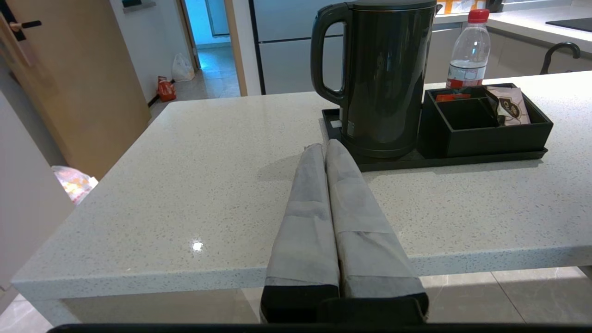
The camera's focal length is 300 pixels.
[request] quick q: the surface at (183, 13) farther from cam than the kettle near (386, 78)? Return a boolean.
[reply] True
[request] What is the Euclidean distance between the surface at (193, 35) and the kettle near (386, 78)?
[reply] 5.535 metres.
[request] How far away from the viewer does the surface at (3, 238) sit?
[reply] 1.357 metres.
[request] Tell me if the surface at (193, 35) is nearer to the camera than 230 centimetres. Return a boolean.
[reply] False
